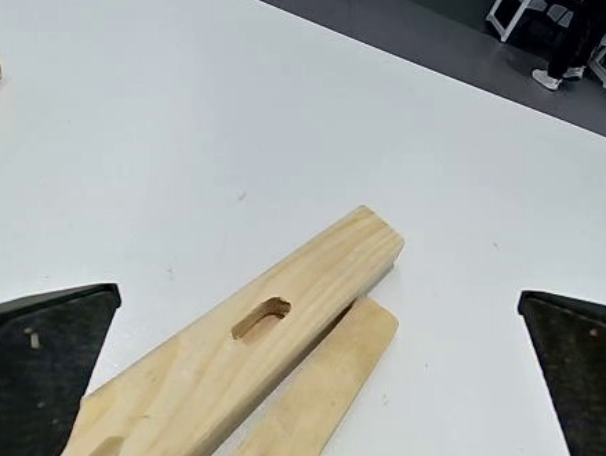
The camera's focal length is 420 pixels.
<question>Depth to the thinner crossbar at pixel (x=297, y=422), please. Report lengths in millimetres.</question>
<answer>It's 158 mm away.</answer>
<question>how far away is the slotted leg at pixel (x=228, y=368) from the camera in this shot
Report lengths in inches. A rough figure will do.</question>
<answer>6 in, roughly.</answer>
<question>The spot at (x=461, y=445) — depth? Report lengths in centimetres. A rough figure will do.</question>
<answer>Looks like 18 cm.</answer>
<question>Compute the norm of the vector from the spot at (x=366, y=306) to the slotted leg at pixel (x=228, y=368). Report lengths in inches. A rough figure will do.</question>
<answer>~3 in</answer>
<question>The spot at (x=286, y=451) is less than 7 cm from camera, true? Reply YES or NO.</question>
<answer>NO</answer>
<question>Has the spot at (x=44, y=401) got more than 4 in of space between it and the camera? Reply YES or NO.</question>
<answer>NO</answer>
